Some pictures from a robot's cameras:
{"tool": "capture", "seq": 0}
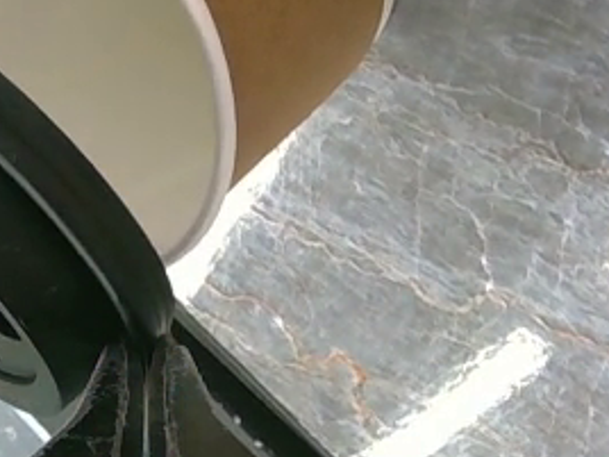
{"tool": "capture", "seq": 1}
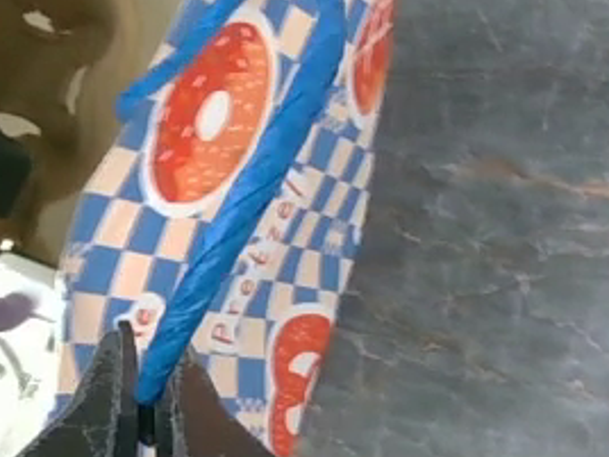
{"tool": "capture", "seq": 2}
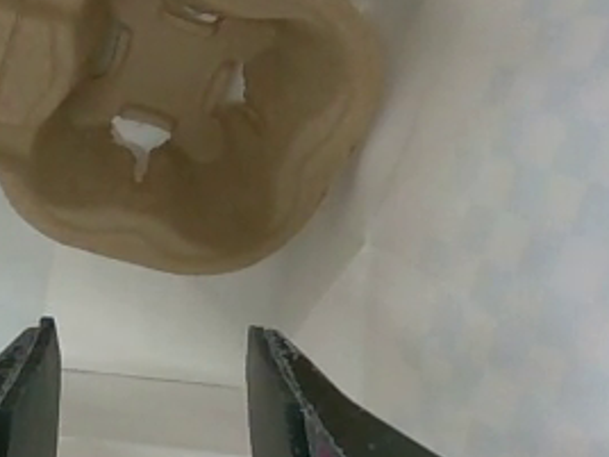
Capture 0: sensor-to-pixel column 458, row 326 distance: 0.263 meters
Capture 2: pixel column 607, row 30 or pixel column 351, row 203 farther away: pixel column 351, row 203
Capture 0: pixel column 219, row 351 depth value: 0.326 meters
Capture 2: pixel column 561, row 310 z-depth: 0.194 meters
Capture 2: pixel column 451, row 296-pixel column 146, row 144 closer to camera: pixel column 451, row 296
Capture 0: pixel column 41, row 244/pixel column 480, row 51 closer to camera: pixel column 41, row 244
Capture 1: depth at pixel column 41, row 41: 0.375 meters
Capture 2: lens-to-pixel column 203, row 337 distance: 0.333 meters
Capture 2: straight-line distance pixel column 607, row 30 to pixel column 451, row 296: 0.071 meters
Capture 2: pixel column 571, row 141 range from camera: 0.202 meters
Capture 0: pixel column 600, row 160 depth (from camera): 0.219 meters
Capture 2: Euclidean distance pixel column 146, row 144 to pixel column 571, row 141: 0.153 meters
